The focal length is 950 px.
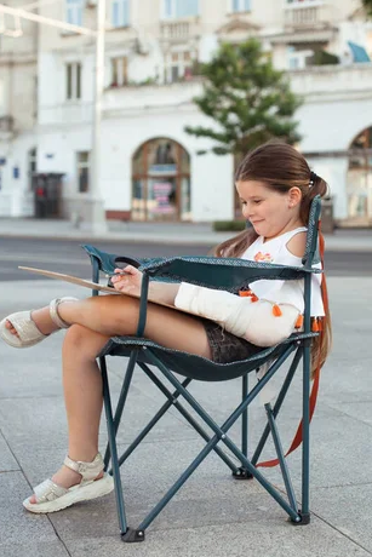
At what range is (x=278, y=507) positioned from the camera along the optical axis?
3404 millimetres

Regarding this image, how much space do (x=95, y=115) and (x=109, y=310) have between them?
27100 mm

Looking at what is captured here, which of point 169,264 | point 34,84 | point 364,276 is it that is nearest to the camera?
point 169,264

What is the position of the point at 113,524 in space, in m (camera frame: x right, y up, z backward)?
(-0.25, -0.83, -3.19)

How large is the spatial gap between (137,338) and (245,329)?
0.37 metres

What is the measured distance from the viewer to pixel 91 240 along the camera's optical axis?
91.2 ft

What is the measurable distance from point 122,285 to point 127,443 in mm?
1434

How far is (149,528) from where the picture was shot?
315 cm

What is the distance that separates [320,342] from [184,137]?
34420 millimetres

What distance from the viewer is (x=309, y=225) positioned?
3.26m

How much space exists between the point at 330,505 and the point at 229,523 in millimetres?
420

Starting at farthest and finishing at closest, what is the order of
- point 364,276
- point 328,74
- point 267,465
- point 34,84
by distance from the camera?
point 34,84, point 328,74, point 364,276, point 267,465

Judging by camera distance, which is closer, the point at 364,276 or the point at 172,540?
the point at 172,540

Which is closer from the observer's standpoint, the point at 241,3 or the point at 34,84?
the point at 241,3

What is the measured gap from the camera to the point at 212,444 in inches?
119

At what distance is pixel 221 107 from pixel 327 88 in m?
6.25

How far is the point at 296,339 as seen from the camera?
3.18m

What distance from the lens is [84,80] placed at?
42086 millimetres

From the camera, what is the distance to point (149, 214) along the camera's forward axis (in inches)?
1530

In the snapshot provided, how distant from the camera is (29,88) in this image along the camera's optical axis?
46.6m

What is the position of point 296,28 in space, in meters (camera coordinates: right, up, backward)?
(4.25, 9.64, -36.50)

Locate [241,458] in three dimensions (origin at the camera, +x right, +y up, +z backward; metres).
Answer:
(0.18, -0.58, -3.04)

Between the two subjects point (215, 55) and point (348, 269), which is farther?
point (215, 55)
